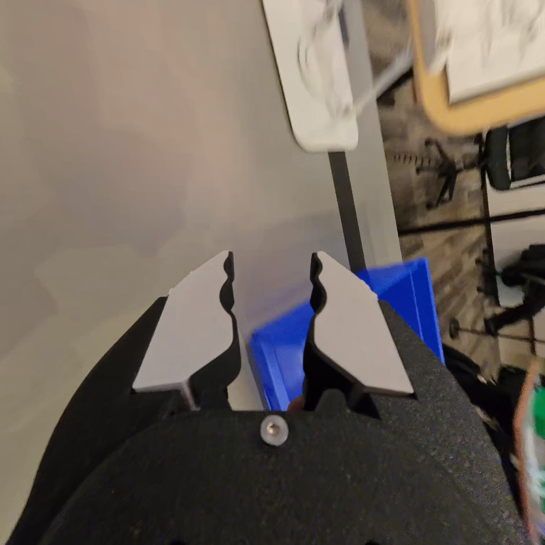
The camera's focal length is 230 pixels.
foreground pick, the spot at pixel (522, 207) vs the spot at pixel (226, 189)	The spot at pixel (226, 189)
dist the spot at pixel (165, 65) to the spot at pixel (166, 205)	14.5 cm
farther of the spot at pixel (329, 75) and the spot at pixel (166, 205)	The spot at pixel (329, 75)
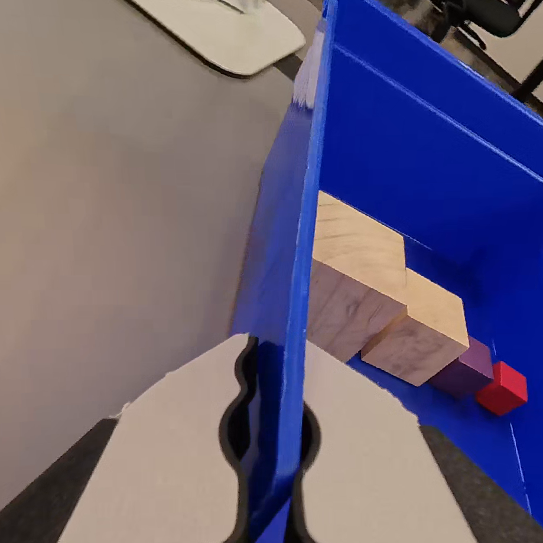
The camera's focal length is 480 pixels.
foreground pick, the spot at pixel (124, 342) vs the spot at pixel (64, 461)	The spot at pixel (64, 461)
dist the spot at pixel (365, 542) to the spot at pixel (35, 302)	16.9 cm
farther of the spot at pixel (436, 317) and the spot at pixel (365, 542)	The spot at pixel (436, 317)
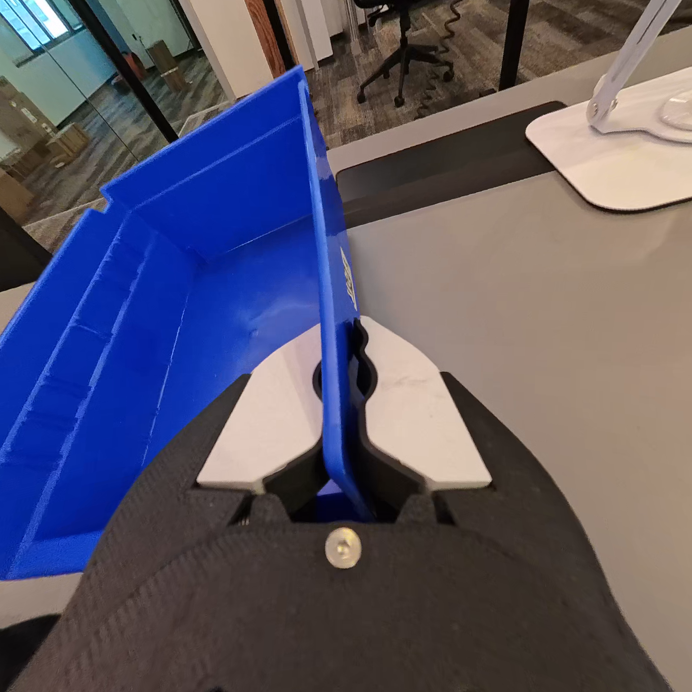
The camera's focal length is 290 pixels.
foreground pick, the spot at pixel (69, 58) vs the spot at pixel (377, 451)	The spot at pixel (377, 451)
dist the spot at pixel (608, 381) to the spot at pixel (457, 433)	15.1 cm
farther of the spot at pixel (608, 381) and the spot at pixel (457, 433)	The spot at pixel (608, 381)
